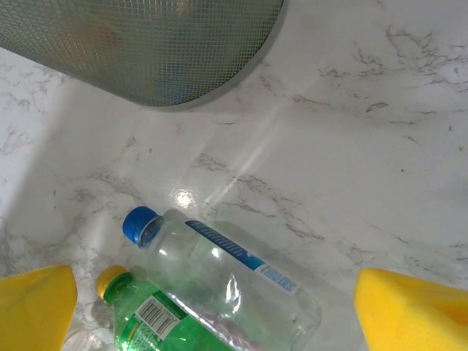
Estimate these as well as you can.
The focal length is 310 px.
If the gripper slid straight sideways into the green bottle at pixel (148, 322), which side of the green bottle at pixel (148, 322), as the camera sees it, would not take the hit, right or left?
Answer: left
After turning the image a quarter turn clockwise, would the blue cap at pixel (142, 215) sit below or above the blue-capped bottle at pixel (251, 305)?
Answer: above
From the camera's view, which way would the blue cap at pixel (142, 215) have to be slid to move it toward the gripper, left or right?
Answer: right
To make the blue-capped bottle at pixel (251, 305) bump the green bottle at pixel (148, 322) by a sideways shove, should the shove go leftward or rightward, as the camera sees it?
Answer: leftward
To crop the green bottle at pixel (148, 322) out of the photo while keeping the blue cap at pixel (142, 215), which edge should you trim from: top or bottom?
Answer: bottom
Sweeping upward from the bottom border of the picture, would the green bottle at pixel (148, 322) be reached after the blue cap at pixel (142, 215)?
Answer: no
